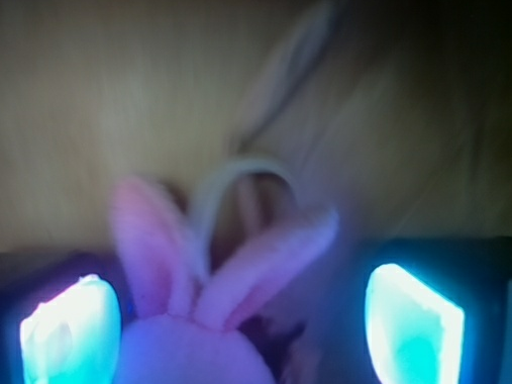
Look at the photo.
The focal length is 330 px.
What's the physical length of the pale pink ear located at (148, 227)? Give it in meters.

0.031m

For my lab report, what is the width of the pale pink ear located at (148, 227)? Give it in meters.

0.016m

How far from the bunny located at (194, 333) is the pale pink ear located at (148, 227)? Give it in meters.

0.025m

